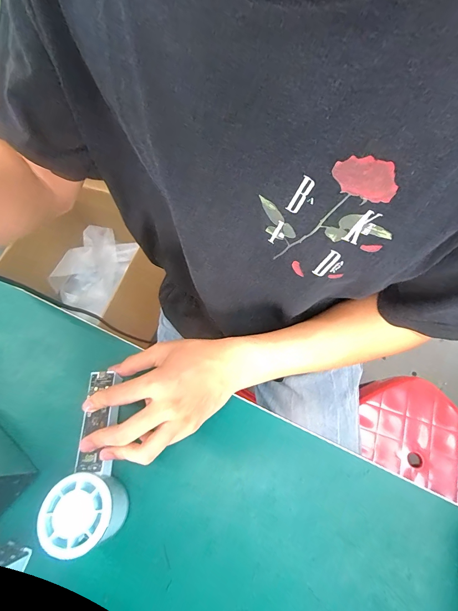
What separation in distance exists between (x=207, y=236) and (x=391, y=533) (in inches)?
12.84

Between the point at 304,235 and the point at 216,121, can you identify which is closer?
the point at 216,121

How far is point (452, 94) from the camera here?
0.482 ft

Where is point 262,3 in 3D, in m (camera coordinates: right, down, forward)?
(0.015, -0.135, 0.140)

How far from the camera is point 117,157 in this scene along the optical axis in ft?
1.003

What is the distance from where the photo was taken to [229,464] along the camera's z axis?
32.2 cm

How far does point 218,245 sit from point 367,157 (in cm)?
15.0

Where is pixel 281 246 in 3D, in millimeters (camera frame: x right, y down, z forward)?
(44, -49, 262)

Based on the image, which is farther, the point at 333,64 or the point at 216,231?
the point at 216,231

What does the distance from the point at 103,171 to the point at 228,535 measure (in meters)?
0.385

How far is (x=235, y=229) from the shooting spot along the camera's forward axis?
0.901 ft

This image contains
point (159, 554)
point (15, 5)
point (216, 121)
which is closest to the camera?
point (216, 121)

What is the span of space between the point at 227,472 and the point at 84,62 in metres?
0.378

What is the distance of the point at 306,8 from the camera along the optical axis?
0.137 m

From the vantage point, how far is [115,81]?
0.721ft

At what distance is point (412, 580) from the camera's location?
277mm

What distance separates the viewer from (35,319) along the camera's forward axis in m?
0.381

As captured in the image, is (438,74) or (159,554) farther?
(159,554)

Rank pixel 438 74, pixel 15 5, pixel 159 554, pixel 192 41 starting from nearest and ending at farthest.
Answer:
pixel 438 74
pixel 192 41
pixel 15 5
pixel 159 554

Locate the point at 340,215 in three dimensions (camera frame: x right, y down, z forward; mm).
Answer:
(75, -60, 209)

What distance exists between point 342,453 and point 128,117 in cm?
36.3

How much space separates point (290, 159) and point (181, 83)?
0.081 metres

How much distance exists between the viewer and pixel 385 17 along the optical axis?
132 millimetres
